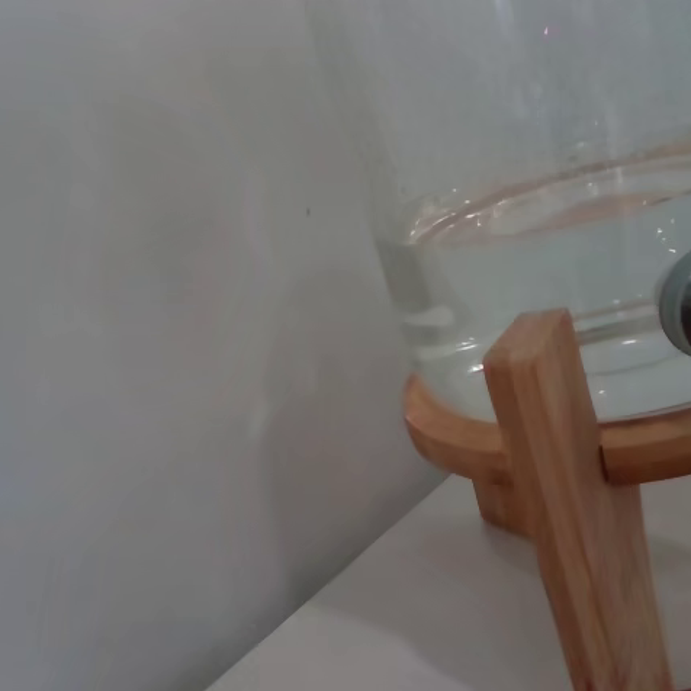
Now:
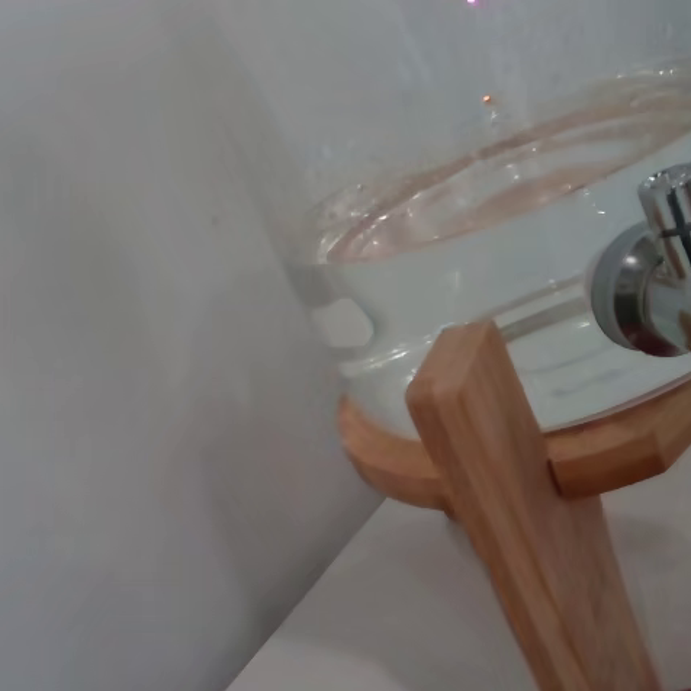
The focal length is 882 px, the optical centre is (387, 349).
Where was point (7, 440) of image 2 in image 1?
[99, 377]
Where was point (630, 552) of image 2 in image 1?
[656, 569]
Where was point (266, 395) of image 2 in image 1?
[328, 379]
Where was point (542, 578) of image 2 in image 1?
[582, 547]
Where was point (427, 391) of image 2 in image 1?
[504, 357]
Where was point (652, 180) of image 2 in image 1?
out of view
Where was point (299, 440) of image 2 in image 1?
[352, 427]
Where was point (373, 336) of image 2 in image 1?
[452, 320]
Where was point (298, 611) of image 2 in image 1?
[330, 585]
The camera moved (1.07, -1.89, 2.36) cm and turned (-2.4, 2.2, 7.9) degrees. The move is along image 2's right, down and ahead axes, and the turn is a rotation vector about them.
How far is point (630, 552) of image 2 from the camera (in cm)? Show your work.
Match in image 1: (656, 569)
Lens distortion: small
Corrected for the turn = (656, 569) rotated by (2.4, -2.2, -7.9) degrees = (642, 492)
Parallax in y = 492 - 552 = -60 px
Pixels from centre = 492 - 349 = 143 px
Depth = (focal length × move down - pixels from centre × move ahead) / parallax = (882 × (-1.89) - 143 × 2.36) / (-60) = (-1666.98 - 337.48) / (-60) = -2004.46 / (-60) = 33.4 cm
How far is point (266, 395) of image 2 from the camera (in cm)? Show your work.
Match in image 1: (328, 379)
Lens distortion: small
Corrected for the turn = (328, 379) rotated by (2.4, -2.2, -7.9) degrees = (296, 352)
Parallax in y = 352 - 395 = -43 px
Pixels from centre = 352 - 349 = 3 px
Depth = (focal length × move down - pixels from centre × move ahead) / parallax = (882 × (-1.89) - 3 × 2.36) / (-43) = (-1666.98 - 7.08) / (-43) = -1674.06 / (-43) = 38.9 cm
